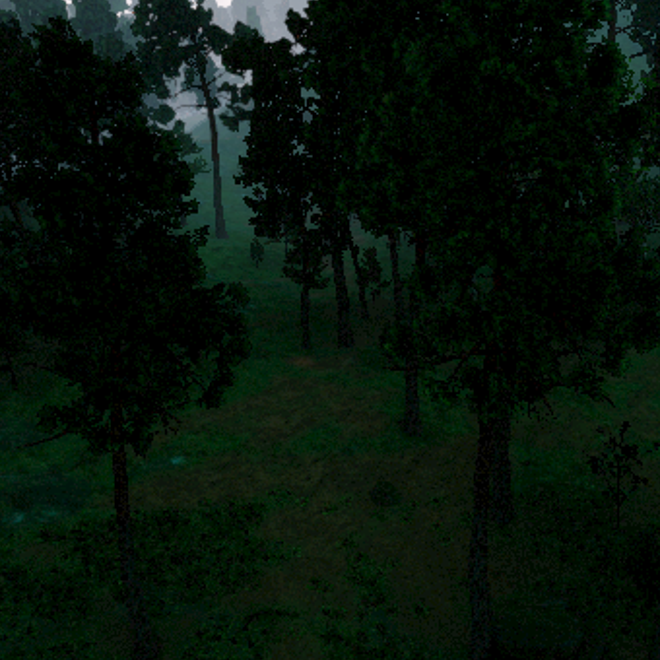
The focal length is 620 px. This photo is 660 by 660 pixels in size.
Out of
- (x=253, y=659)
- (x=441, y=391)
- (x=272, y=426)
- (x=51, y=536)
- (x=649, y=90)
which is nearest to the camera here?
(x=441, y=391)

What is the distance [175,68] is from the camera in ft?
245

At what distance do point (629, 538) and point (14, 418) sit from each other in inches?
1467

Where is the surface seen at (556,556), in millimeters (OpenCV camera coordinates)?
(11791, 11417, 32534)

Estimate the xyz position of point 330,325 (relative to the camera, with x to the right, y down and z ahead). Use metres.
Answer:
(0.52, -0.77, 62.47)

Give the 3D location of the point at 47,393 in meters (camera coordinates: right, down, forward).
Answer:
(-18.50, 3.75, 46.98)

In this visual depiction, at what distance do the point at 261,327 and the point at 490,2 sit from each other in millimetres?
47072

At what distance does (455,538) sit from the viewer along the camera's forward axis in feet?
113

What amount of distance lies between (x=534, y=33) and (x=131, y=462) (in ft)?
114

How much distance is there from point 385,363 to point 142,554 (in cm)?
2517

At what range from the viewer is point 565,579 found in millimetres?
31070

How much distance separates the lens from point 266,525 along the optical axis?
120 feet

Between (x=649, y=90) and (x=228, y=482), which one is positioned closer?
(x=228, y=482)

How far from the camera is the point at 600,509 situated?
34618 millimetres

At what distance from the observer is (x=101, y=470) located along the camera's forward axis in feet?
134

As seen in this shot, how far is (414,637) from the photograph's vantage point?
29580 millimetres

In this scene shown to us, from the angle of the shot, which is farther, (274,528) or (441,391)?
(274,528)

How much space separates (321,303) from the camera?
66.9m

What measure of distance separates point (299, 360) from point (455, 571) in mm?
25550

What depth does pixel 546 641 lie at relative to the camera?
25.4 meters

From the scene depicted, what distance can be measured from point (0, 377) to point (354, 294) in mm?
33215

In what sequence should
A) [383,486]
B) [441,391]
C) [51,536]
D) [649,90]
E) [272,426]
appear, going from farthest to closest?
[649,90] > [272,426] > [383,486] > [51,536] > [441,391]

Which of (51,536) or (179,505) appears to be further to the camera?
(179,505)
